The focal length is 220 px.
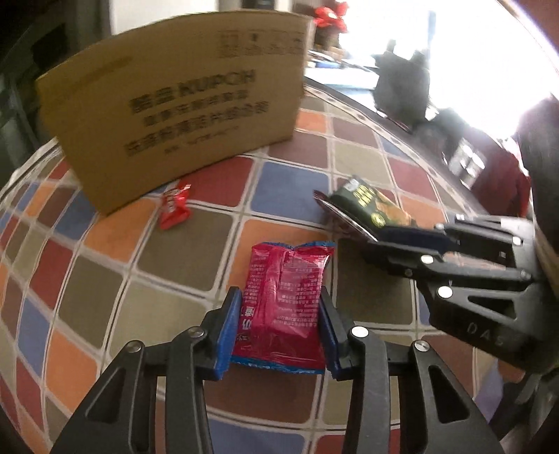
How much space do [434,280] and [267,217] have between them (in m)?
0.131

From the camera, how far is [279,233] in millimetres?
168

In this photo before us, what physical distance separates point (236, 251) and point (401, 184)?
20.3 centimetres

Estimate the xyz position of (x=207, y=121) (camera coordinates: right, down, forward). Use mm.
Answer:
(-59, -99, 157)

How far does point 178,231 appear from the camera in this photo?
16.1 centimetres

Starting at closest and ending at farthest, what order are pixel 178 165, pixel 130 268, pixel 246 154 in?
pixel 130 268, pixel 178 165, pixel 246 154

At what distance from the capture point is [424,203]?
0.683ft

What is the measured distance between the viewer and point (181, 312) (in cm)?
12.8

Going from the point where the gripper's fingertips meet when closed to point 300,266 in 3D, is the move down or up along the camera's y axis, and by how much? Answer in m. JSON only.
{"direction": "up", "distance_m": 0.018}

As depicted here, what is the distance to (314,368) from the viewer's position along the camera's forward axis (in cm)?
9.1

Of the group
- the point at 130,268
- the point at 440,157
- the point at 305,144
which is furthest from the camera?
the point at 440,157

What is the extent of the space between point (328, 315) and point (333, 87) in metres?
2.798

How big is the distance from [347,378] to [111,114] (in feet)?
0.665

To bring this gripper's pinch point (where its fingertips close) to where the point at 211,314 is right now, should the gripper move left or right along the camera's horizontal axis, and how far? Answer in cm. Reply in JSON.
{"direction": "left", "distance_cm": 3.0}

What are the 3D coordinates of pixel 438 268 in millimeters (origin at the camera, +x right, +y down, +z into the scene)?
(79, 15, 83)

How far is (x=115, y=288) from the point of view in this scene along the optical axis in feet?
0.424

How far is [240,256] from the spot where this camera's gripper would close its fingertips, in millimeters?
42

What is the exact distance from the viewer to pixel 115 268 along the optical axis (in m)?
0.137

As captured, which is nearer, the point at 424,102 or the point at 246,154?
the point at 246,154

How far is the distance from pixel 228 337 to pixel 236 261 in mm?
76

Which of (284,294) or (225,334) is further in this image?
(284,294)

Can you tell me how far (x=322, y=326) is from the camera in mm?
92

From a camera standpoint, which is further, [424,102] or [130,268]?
[424,102]

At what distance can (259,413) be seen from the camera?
0.322 ft

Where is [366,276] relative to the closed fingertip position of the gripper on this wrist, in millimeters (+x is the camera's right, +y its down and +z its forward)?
(69, -5, 23)

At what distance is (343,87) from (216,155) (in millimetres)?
2843

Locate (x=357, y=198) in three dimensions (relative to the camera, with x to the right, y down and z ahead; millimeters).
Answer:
(71, -35, 179)
